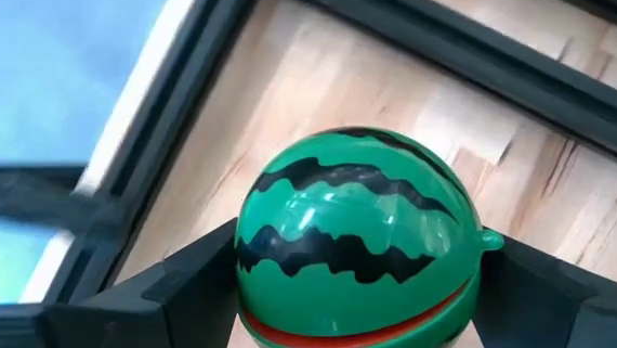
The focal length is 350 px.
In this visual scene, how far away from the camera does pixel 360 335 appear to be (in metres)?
0.069

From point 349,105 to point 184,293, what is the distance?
0.422 ft

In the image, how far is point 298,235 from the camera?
0.229 feet

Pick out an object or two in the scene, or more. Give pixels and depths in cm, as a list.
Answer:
- striped green watermelon toy [356,235]: 6.8 cm

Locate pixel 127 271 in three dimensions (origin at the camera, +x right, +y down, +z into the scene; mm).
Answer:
(-97, 52, 189)

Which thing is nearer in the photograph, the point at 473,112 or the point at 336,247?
the point at 336,247

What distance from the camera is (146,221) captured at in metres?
0.186

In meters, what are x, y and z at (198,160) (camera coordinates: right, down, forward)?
(-0.057, -0.007, 0.184)

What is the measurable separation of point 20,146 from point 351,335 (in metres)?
0.229

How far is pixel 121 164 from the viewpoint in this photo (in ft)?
0.553

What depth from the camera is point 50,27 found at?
0.672ft

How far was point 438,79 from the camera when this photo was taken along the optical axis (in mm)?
168

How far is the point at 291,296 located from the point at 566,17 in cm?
18.0

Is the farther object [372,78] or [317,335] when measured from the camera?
[372,78]

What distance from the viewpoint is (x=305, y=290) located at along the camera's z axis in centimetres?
6.9

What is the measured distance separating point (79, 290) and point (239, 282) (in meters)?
0.136

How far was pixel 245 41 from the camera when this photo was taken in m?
0.179

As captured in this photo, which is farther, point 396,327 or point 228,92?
point 228,92
